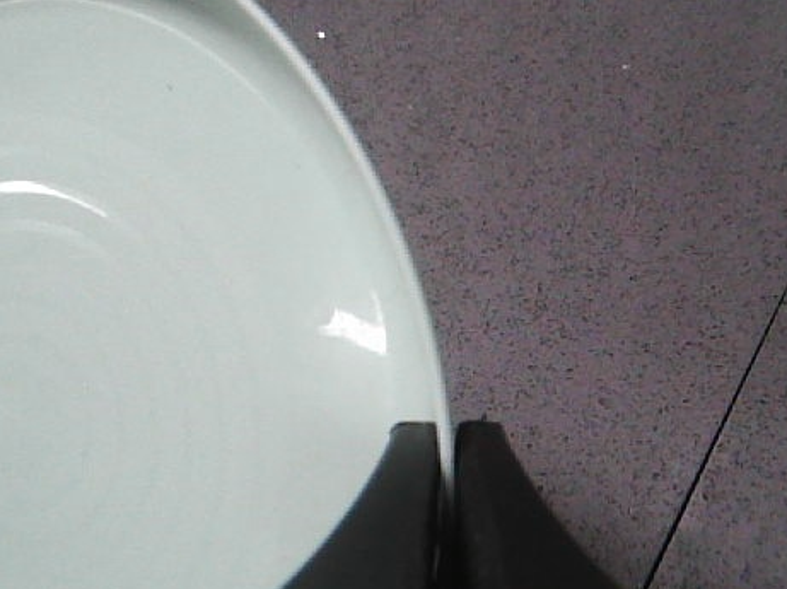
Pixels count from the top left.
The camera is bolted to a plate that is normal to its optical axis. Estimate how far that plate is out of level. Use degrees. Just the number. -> 36
